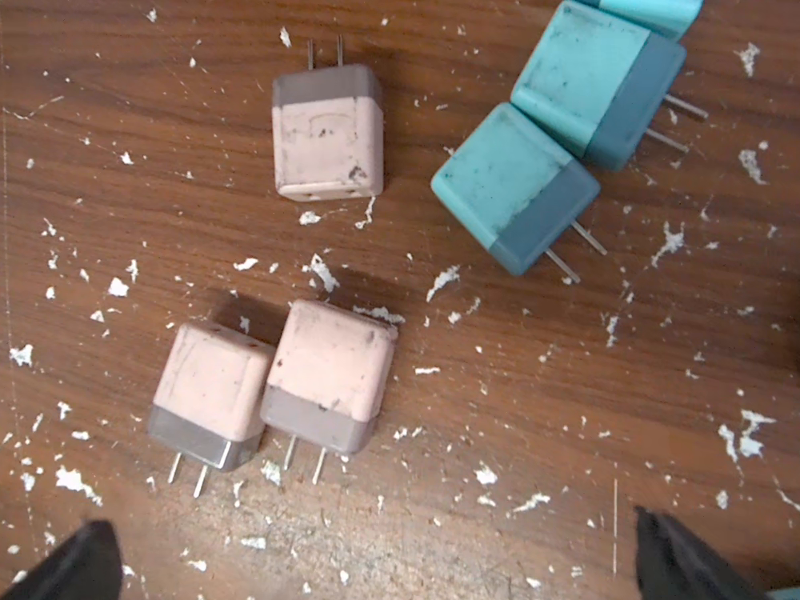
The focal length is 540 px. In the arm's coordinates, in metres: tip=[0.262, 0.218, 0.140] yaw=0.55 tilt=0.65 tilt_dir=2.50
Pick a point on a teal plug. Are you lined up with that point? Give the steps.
Teal plug: at (514, 188)
Spot straight below the gripper: (441, 428)
Error right in the image: about 0.030 m
Error up in the image: about 0.081 m
Image right, in the arm's axes = (cos(yaw), sin(yaw)) = (cos(0.55), sin(0.55)) = (0.853, 0.523)
Image up, in the arm's axes = (-sin(yaw), cos(yaw)) = (-0.523, 0.853)
Move = error right * image right + error up * image up = 0.030 * (0.853, 0.523) + 0.081 * (-0.523, 0.853) = (-0.017, 0.085) m
Target = tip + move = (0.262, 0.218) + (-0.017, 0.085) = (0.245, 0.303) m
Length of the move = sqrt((-0.017)^2 + 0.085^2) = 0.087 m
Lined up (within 0.02 m)? 0.087 >= 0.02, so no
